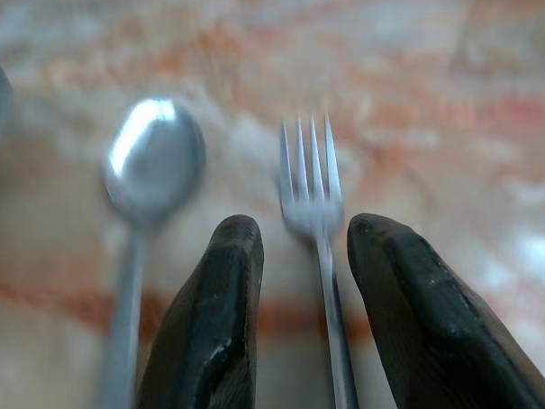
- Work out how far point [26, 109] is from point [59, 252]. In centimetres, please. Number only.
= 11.7
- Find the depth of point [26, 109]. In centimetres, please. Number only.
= 19.9
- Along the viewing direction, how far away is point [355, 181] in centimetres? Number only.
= 15.2
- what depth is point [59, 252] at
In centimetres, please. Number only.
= 12.8
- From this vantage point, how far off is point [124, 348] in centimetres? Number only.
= 10.2
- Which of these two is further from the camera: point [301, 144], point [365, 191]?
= point [301, 144]
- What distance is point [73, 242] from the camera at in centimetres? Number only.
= 13.1
